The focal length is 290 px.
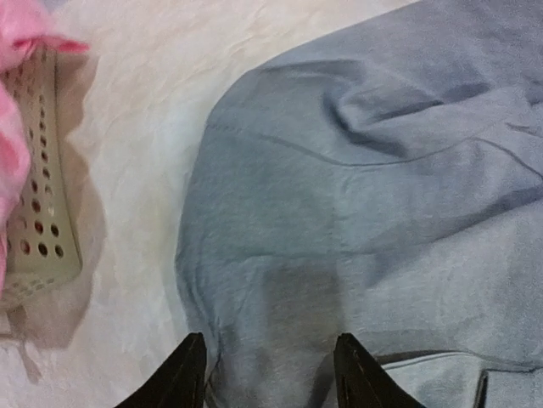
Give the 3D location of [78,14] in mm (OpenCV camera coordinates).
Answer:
(-222, -214, 237)

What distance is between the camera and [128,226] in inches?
6.91

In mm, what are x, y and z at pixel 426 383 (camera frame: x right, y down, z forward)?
(79, 92, 110)

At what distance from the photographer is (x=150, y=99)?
0.634 ft

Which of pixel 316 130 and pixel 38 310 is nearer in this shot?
pixel 316 130

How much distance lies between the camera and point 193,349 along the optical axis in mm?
80

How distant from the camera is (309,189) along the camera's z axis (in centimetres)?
14.2

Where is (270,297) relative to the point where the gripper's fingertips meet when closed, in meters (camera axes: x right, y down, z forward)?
(0.000, -0.002, 0.052)

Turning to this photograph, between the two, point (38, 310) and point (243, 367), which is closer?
point (243, 367)

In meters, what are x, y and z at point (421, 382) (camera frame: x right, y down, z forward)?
(0.076, 0.092, 0.111)

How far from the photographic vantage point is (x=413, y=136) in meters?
0.132

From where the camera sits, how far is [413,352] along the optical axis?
0.381 feet

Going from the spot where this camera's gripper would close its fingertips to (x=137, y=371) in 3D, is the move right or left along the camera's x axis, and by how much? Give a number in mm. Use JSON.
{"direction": "left", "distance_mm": 89}

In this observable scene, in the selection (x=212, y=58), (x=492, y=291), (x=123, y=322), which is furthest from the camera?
(x=212, y=58)

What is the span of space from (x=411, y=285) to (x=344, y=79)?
0.108 meters

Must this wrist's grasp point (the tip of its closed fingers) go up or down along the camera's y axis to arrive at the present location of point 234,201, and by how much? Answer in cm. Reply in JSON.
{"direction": "up", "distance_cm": 5.1}

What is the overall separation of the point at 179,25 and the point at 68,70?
123 mm

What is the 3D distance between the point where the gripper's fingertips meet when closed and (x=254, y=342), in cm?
5.4

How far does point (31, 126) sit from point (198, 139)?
0.135 metres

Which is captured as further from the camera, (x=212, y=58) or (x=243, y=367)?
(x=212, y=58)

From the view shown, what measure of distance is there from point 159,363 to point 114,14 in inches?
12.33

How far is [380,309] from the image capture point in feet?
0.408

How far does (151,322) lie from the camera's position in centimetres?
16.1

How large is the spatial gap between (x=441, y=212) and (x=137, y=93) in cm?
22.0

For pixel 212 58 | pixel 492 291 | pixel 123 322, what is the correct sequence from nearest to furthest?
pixel 492 291 → pixel 123 322 → pixel 212 58

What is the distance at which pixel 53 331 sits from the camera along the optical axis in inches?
6.59

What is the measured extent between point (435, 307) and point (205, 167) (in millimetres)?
138
